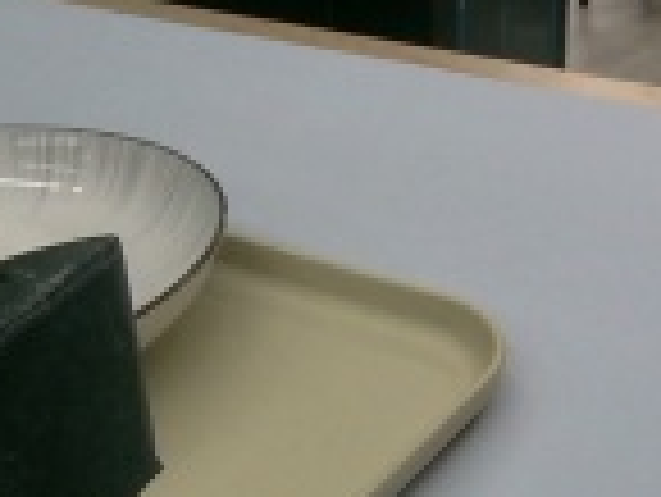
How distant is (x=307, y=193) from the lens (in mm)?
412

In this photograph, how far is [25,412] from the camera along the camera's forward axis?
81 mm

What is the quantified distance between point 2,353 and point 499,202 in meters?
0.330

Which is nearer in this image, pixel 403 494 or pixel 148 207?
pixel 403 494

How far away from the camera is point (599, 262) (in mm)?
342

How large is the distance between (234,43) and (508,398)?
395 millimetres

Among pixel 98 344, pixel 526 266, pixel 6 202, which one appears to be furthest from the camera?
pixel 6 202

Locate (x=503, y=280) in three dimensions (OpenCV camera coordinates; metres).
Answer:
(0.059, 0.011, 0.335)

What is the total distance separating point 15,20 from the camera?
0.683 m

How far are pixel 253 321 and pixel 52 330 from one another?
23.5cm

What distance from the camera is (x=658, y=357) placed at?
11.16 inches

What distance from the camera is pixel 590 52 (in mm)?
2866

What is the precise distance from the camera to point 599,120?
46.9 cm

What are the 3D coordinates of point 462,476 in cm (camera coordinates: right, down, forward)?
(3.3, 5.7, 24.7)

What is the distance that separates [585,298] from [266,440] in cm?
11.8

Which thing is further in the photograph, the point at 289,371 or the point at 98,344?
the point at 289,371

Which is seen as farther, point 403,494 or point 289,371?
point 289,371

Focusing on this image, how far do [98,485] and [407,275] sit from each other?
257mm

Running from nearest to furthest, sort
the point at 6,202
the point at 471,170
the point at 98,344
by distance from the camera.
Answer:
the point at 98,344 < the point at 6,202 < the point at 471,170

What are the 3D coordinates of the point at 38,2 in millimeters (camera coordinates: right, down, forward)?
(-182, -160, 723)

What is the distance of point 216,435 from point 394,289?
72 millimetres

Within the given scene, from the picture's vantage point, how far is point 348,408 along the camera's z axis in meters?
0.272

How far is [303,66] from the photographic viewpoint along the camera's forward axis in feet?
1.878
